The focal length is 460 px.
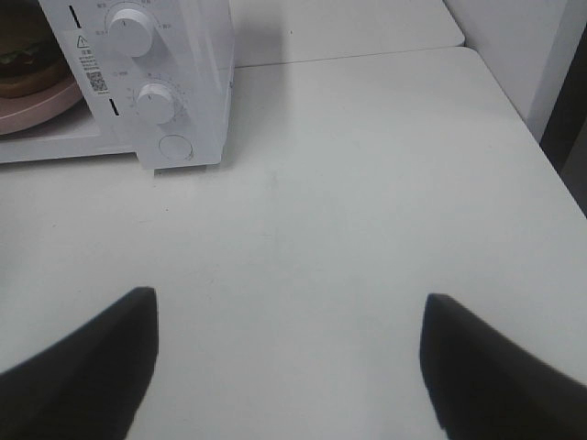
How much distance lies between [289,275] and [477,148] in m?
0.272

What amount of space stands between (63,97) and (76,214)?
5.42 inches

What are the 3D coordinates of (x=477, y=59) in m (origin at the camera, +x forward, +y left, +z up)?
(0.658, -0.261, 0.206)

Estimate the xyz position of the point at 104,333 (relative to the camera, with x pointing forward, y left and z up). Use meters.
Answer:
(0.088, 0.036, -0.025)

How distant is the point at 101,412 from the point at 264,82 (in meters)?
0.613

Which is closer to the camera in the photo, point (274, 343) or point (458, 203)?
point (274, 343)

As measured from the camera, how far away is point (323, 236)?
463 millimetres

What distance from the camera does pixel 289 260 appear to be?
0.446m

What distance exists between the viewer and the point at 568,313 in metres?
0.385

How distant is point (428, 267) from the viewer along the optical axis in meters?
0.428

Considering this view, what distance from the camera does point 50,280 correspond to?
0.455 metres

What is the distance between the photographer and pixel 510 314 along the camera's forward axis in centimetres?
38.9

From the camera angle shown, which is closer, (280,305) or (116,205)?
(280,305)

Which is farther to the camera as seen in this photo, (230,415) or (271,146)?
(271,146)

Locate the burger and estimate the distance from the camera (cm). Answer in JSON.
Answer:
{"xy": [20, 64], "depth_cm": 53.6}

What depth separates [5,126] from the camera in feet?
1.676

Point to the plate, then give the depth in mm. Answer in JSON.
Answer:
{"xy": [37, 109], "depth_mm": 518}

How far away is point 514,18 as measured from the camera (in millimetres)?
570

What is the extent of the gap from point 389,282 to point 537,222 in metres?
0.165
